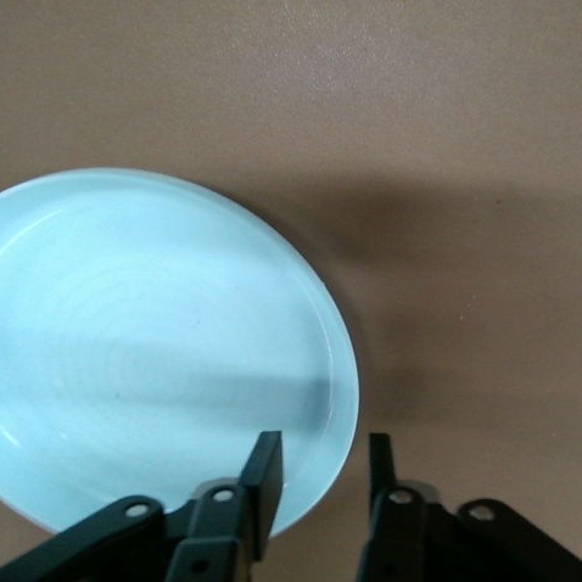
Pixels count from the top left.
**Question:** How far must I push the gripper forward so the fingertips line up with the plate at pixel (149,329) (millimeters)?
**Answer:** 49 millimetres along the approach axis.

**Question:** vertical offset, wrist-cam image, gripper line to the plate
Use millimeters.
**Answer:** It's 38 millimetres up.

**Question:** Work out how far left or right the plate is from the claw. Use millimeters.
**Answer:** 81 millimetres left, approximately.

